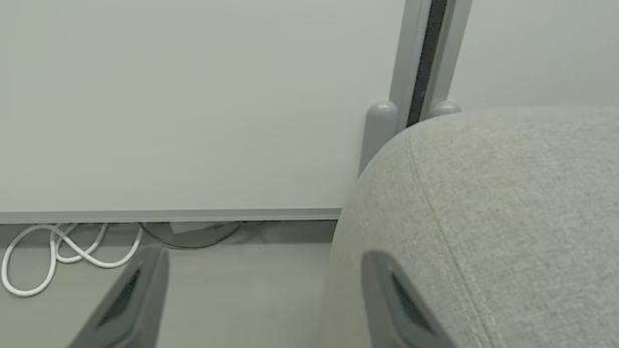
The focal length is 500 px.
Seen from the camera, the spot at (452, 74) lies at a depth of 0.629 m.
From the lens, the spot at (616, 290) is about 0.190 m away.
Of the spot at (82, 34) and the spot at (312, 214), the one in front from the camera's view is the spot at (82, 34).
Between the spot at (82, 34) and the spot at (312, 214), the distance is 0.371 m.
